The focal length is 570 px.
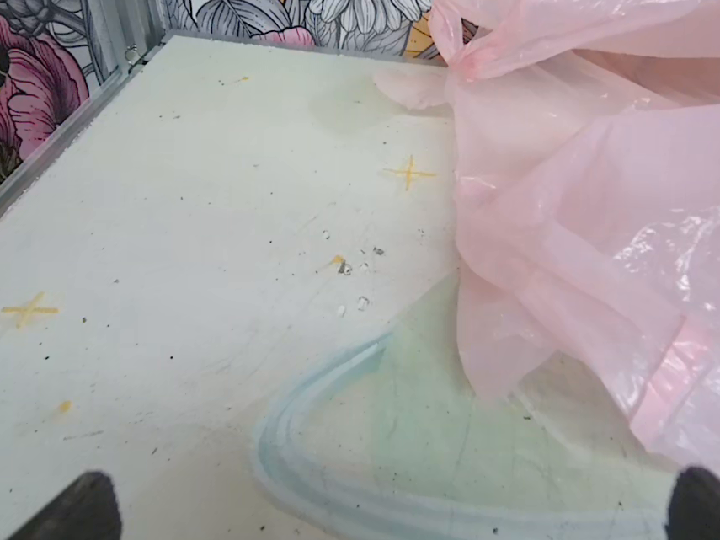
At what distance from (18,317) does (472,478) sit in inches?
7.93

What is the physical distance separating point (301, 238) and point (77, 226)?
0.114 metres

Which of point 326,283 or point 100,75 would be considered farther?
point 100,75

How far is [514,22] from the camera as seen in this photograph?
0.863 feet

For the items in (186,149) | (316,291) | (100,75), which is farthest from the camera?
(100,75)

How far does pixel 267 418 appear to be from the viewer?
0.232 meters

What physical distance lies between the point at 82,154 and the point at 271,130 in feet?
0.354

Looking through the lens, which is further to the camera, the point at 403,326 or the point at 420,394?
the point at 403,326

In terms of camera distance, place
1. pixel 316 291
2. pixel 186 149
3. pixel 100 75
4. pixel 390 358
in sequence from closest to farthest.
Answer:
pixel 390 358, pixel 316 291, pixel 186 149, pixel 100 75

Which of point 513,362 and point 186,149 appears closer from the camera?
point 513,362

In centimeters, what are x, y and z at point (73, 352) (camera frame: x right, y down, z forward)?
(-11.8, 3.0, 25.2)

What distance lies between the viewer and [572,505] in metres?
0.209

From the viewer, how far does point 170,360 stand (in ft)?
0.815

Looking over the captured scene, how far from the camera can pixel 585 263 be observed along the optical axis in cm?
17.7

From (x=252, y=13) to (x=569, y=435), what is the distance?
1.257 ft

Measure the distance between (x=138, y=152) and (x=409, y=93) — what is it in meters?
0.177

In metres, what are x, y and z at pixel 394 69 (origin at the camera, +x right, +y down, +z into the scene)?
(0.026, -0.139, 0.402)

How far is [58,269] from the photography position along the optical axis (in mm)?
280

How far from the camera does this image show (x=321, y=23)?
448 millimetres

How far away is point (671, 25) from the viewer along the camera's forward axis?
248 mm

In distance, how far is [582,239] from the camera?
192 mm

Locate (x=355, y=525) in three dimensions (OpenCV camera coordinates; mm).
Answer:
(-1, 79, 206)

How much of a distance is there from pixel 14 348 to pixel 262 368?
10.3cm
